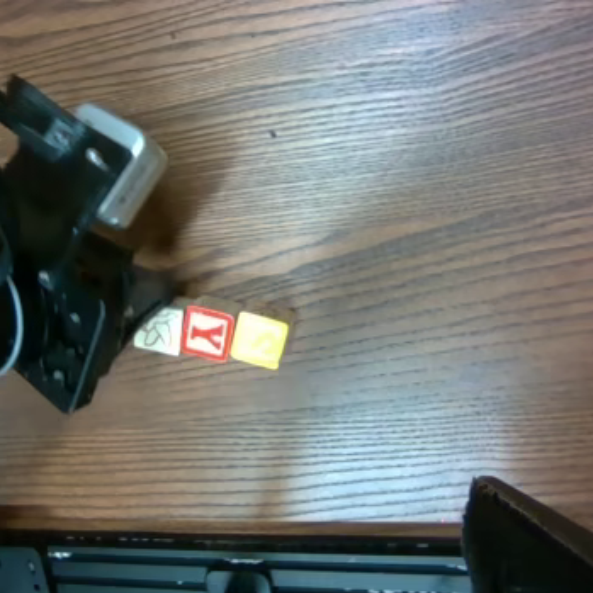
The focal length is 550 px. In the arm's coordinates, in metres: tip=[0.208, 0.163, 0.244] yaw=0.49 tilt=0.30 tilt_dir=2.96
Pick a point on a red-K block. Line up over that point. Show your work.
Red-K block: at (208, 323)
Spot straight below the gripper: (320, 262)
Error right in the image: about -0.060 m
Error up in the image: about -0.032 m
Image right, in the arm's axes = (cos(yaw), sin(yaw)) = (cos(0.49), sin(0.49)) = (0.882, 0.471)
Image up, in the arm's axes = (-sin(yaw), cos(yaw)) = (-0.471, 0.882)
Move = error right * image right + error up * image up = -0.060 * (0.882, 0.471) + (-0.032) * (-0.471, 0.882) = (-0.038, -0.056) m
New position = tip + move = (0.208, 0.163) + (-0.038, -0.056) = (0.170, 0.107) m
Length of the move = sqrt((-0.038)^2 + (-0.056)^2) = 0.068 m
Lined up before moving (within 0.02 m)? 0.068 >= 0.02, so no
